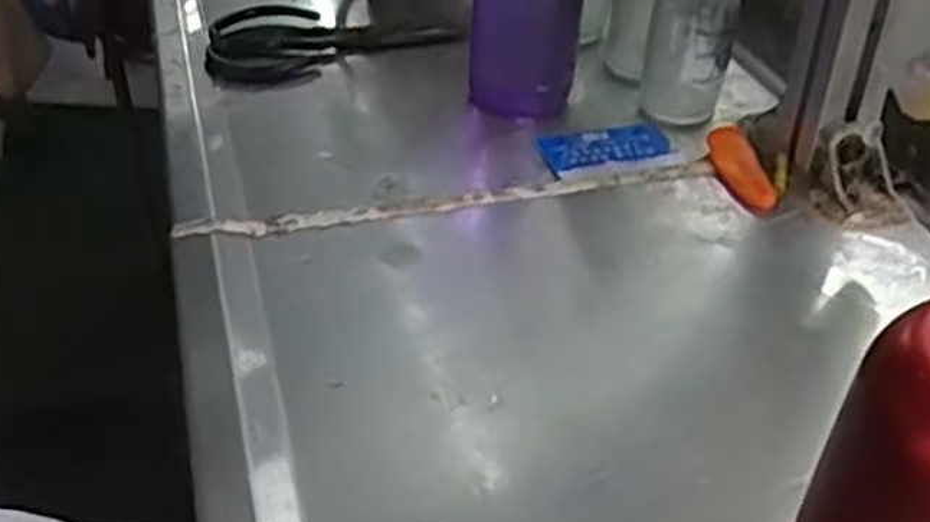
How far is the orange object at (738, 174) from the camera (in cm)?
62.1
